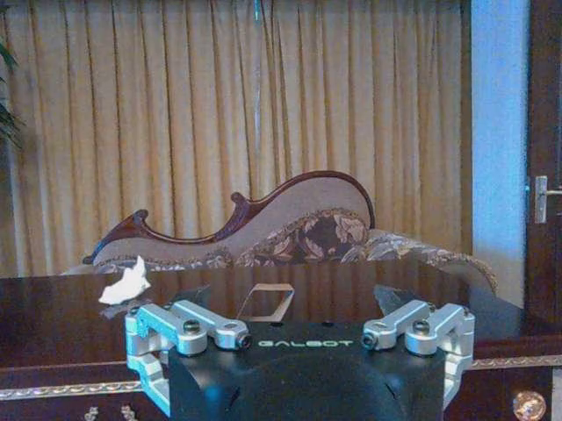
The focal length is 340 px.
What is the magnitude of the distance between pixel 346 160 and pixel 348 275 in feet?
6.50

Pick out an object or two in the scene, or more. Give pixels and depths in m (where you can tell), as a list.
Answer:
- tissue (126, 285): 0.652 m
- wrapper (266, 301)

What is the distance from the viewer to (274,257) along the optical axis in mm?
1760

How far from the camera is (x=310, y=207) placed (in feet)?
6.46

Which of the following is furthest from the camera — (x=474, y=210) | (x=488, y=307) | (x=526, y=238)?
(x=474, y=210)

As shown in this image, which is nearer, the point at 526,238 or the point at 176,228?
the point at 526,238

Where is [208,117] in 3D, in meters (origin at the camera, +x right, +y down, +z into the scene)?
(-0.501, -0.687, 2.481)

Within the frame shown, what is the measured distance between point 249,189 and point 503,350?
217.4 centimetres

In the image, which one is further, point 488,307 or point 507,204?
point 507,204

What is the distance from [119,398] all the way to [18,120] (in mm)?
2692

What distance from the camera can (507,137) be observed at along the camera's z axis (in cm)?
189.3

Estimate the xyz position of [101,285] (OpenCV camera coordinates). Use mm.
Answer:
(-375, 155, 726)

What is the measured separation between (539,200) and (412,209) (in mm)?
990

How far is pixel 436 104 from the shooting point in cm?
262.2

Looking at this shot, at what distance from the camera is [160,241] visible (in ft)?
6.56

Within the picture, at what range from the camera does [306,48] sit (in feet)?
8.29

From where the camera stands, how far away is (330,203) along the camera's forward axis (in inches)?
78.06

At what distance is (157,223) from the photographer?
250.5 centimetres
